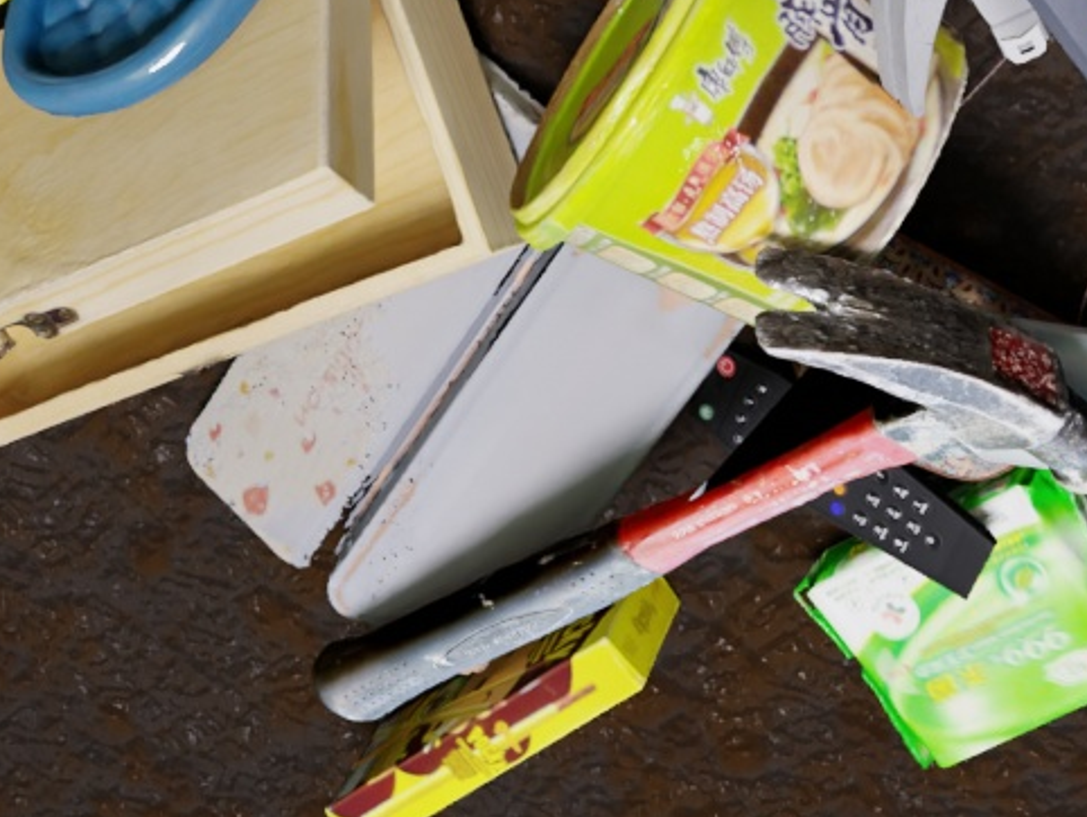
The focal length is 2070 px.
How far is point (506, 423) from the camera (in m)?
0.744
